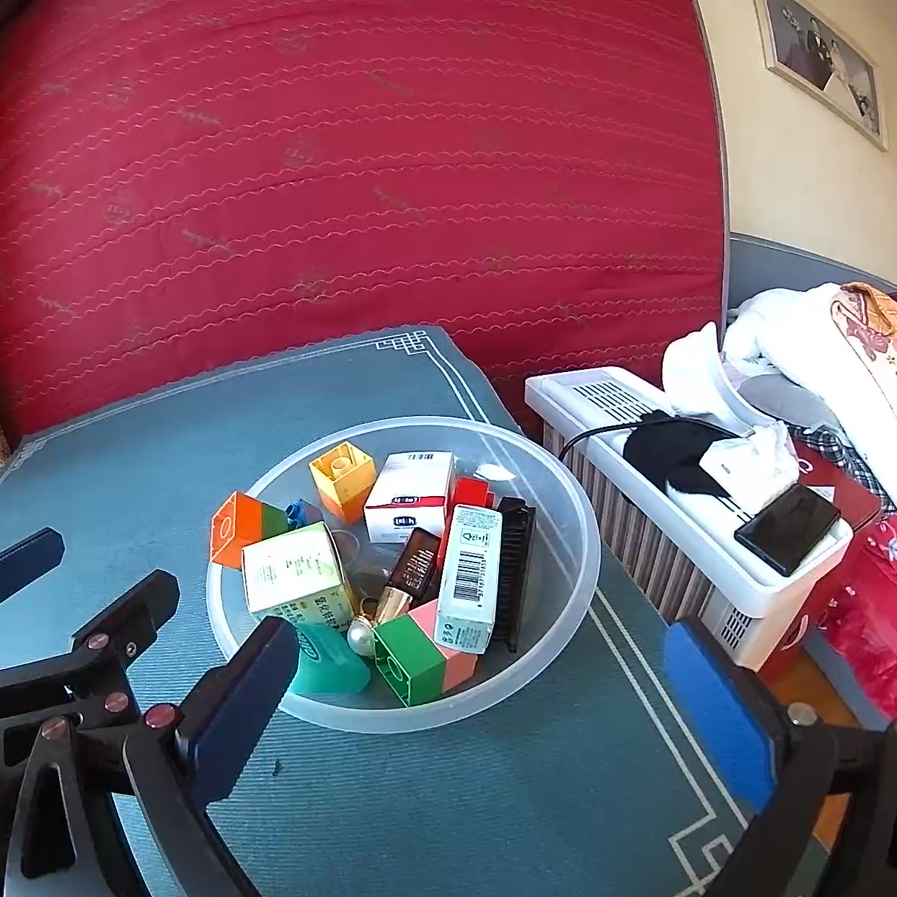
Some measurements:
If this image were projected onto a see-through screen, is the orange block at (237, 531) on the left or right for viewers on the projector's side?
left
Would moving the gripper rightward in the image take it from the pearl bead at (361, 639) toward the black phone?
yes
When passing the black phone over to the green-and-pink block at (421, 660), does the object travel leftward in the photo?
yes
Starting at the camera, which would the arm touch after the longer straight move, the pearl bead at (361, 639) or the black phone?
the black phone
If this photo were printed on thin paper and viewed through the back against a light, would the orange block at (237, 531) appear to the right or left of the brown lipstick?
right
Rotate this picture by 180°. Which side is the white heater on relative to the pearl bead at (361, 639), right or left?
left
